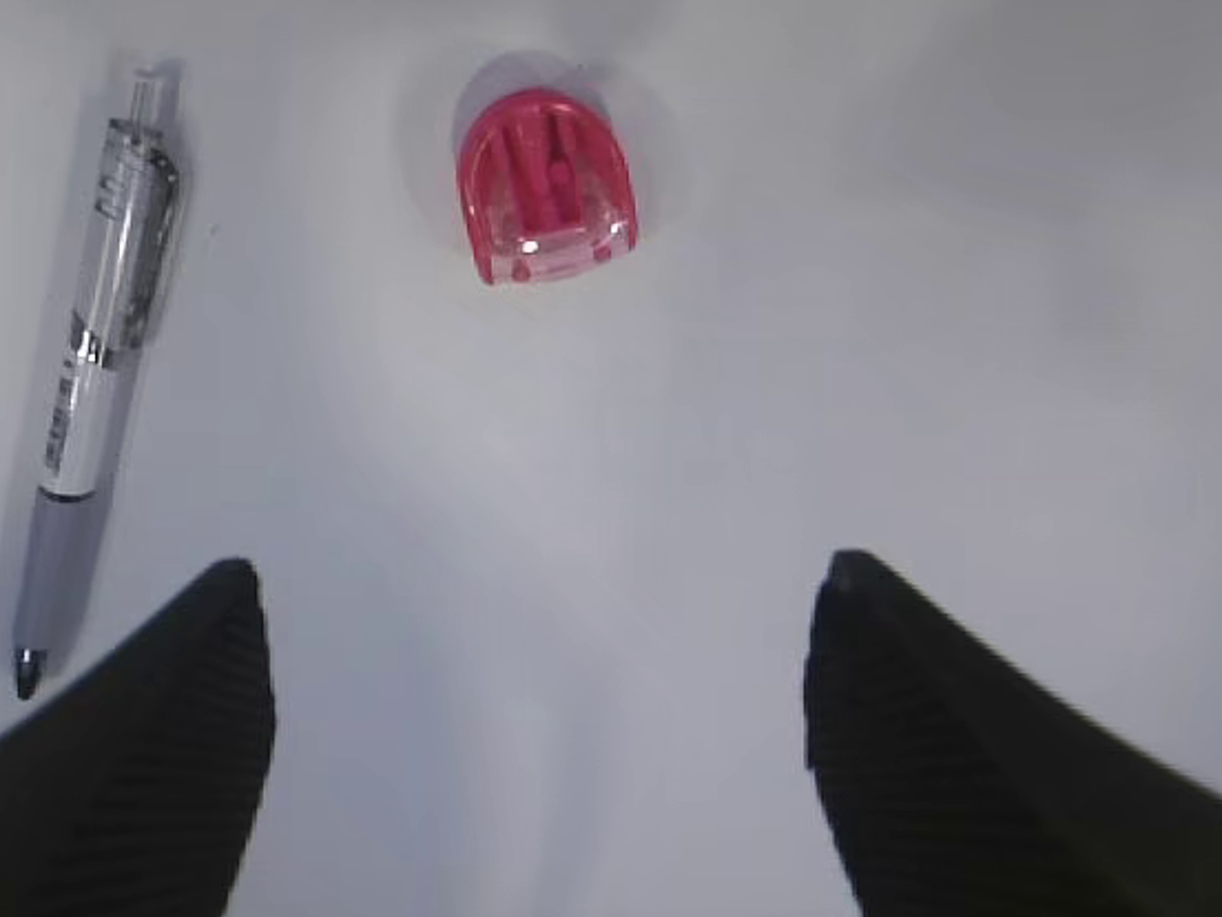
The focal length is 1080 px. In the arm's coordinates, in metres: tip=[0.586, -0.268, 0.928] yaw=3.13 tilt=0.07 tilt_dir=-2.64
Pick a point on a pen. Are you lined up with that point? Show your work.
Pen: at (138, 180)
Where the gripper would land: (488, 260)
Offset right in the image ≈ -0.072 m
Offset up in the image ≈ 0.016 m
Image right, in the arm's axes = (cos(yaw), sin(yaw)) = (cos(3.13), sin(3.13)) = (-1.000, 0.012)
Image up, in the arm's axes = (-sin(yaw), cos(yaw)) = (-0.012, -1.000)
Move = offset right × image right + offset up × image up = -0.072 × (-1.000, 0.012) + 0.016 × (-0.012, -1.000) = (0.072, -0.017) m
Goal = tip + move = (0.586, -0.268) + (0.072, -0.017) = (0.658, -0.285) m
Distance to move = √(0.072² + (-0.017)²) = 0.074 m
Lined up (within 0.02 m)? 0.074 ≥ 0.02, so no
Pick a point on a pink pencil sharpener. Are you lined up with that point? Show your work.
Pink pencil sharpener: at (543, 169)
Where the gripper would land: (488, 260)
Offset right in the image ≈ 0.012 m
Offset up in the image ≈ 0.019 m
Image right, in the arm's axes = (cos(yaw), sin(yaw)) = (cos(3.13), sin(3.13)) = (-1.000, 0.012)
Image up, in the arm's axes = (-sin(yaw), cos(yaw)) = (-0.012, -1.000)
Move = offset right × image right + offset up × image up = 0.012 × (-1.000, 0.012) + 0.019 × (-0.012, -1.000) = (-0.012, -0.019) m
Goal = tip + move = (0.586, -0.268) + (-0.012, -0.019) = (0.574, -0.287) m
Distance to move = √((-0.012)² + (-0.019)²) = 0.022 m
Lined up (within 0.02 m)? 0.022 ≥ 0.02, so no
